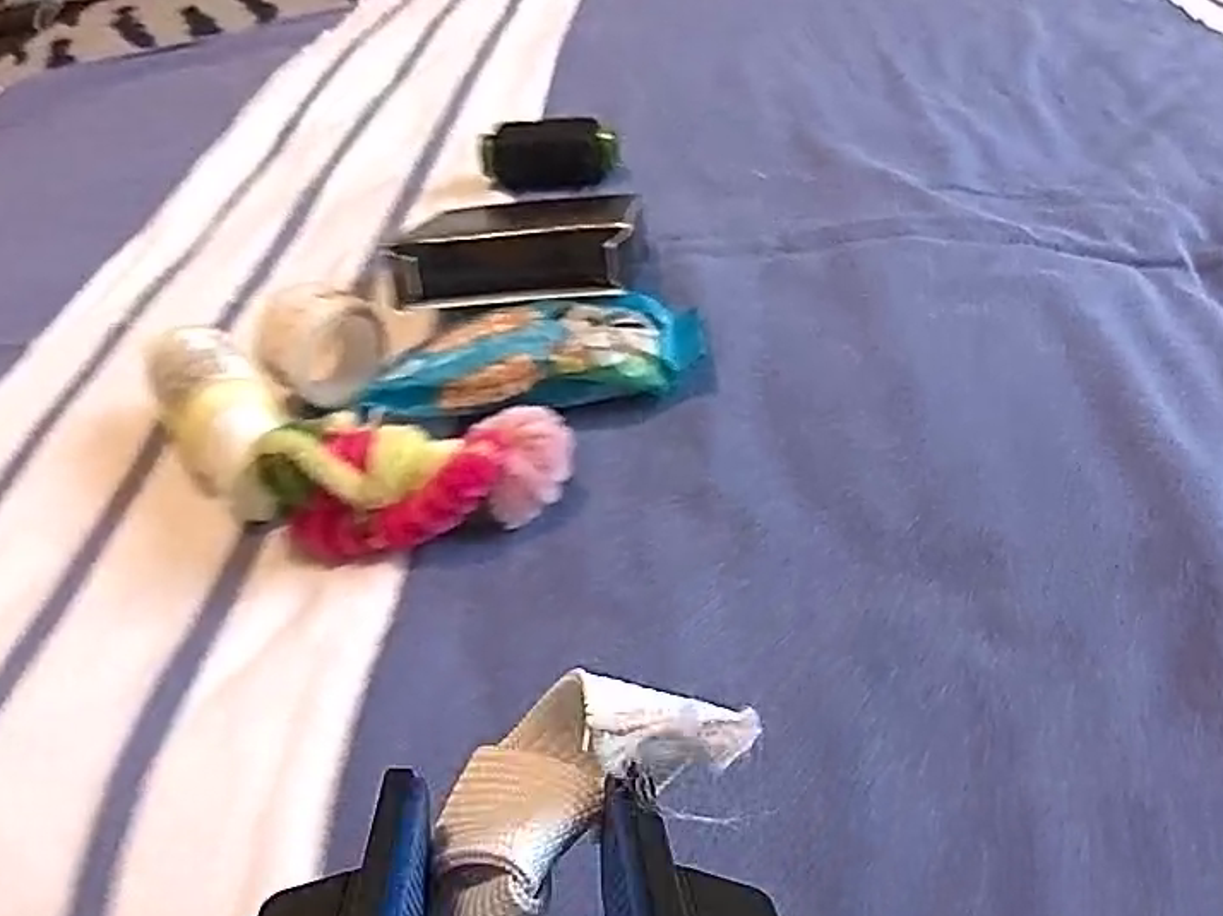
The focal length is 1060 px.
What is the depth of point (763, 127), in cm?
42.5
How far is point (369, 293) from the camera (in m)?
0.363
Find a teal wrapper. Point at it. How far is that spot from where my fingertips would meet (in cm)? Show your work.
Where the fingertips would meet: pixel (511, 839), depth ≈ 12.9 cm
Teal wrapper: pixel (576, 351), depth ≈ 27.0 cm
Forward = object depth - fingertip depth = 27.0 - 12.9 = 14.1 cm
Right of the fingertips ≈ 1.8 cm
Down from the fingertips ≈ -8.8 cm
Distance = √(forward² + right² + down²) = √(14.1² + 1.8² + (-8.8)²) = 16.7 cm
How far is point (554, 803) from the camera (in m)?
0.115
